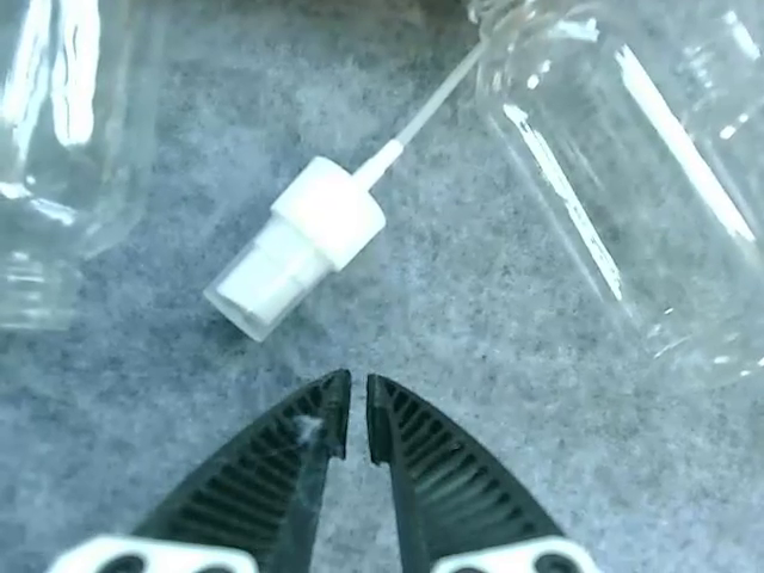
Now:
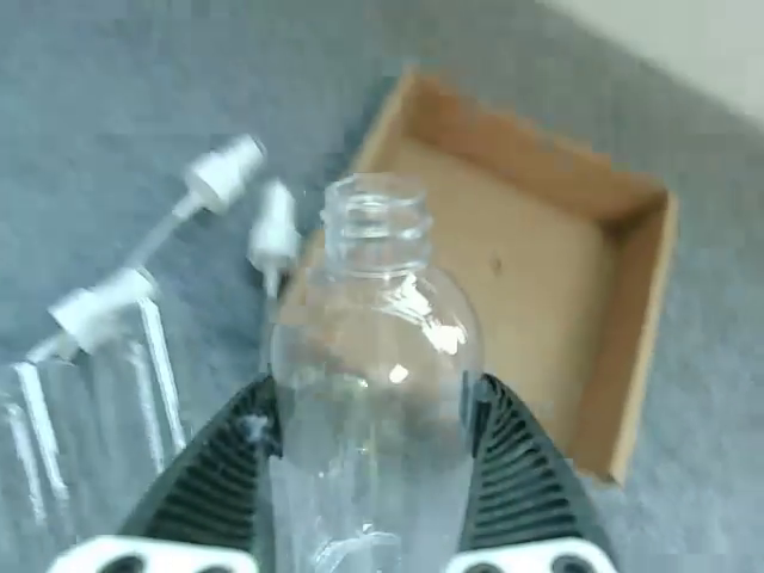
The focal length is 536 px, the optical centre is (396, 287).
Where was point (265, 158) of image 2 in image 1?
out of view
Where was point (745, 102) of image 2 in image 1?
out of view
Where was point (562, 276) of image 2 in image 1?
out of view
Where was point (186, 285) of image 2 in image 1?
out of view
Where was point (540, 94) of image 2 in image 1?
out of view
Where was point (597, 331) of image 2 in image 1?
out of view
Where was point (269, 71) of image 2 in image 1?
out of view
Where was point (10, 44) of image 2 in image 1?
out of view
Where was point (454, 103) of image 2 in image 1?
out of view
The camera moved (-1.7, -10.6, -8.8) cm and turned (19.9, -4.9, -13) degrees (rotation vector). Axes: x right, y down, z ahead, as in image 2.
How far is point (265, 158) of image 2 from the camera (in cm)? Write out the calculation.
Match in image 1: out of view, so can't triangulate
Estimated depth ≈ 29.0 cm
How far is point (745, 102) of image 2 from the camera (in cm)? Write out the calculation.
Match in image 1: out of view, so can't triangulate
Estimated depth ≈ 36.3 cm
